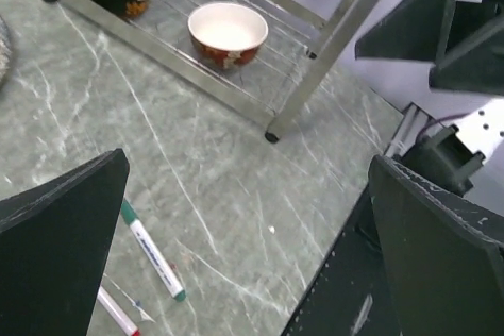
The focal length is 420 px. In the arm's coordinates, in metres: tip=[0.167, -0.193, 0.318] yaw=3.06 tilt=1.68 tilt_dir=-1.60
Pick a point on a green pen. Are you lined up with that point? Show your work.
Green pen: at (151, 249)
Where the gripper would land if it went straight down: below the image
Gap right in the image ≈ 0.013 m
Gap up in the image ≈ 0.115 m
Image right, in the arm's axes = (cos(yaw), sin(yaw)) = (cos(3.06), sin(3.06)) = (-0.997, 0.082)
Image up, in the arm's axes = (-sin(yaw), cos(yaw)) = (-0.082, -0.997)
Move = gap right × image right + gap up × image up = 0.013 × (-0.997, 0.082) + 0.115 × (-0.082, -0.997) = (-0.022, -0.114) m
Goal = tip + move = (0.167, -0.193) + (-0.022, -0.114) = (0.145, -0.307) m
Distance to move = √((-0.022)² + (-0.114)²) = 0.116 m
Lined up (within 0.02 m)? 0.116 ≥ 0.02, so no
